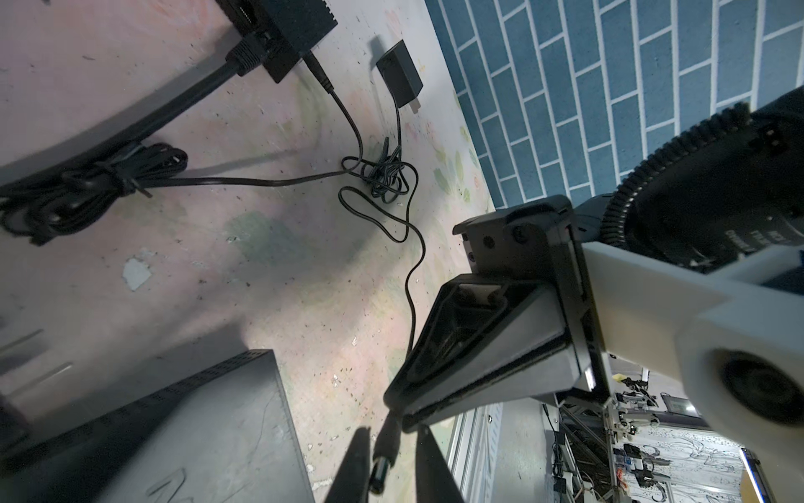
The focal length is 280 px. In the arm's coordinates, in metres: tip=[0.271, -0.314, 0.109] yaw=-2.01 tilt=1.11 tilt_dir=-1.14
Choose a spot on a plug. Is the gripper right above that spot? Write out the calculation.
Plug: at (385, 453)
Going straight down, the gripper lands at: (266, 413)
Gap right in the picture ≈ 0.009 m
Gap up in the picture ≈ -0.008 m
Picture right, in the arm's axes = (cos(yaw), sin(yaw)) = (cos(-2.01), sin(-2.01)) = (-0.425, -0.905)
Picture up, in the arm's axes = (-sin(yaw), cos(yaw)) = (0.905, -0.425)
Move = gap right × picture right + gap up × picture up = 0.009 × (-0.425, -0.905) + (-0.008) × (0.905, -0.425) = (-0.011, -0.005) m
Goal = tip + move = (0.271, -0.314) + (-0.011, -0.005) = (0.260, -0.319) m
Distance to move = √((-0.011)² + (-0.005)²) = 0.012 m
Lined up (within 0.02 m)? 0.012 < 0.02, so yes
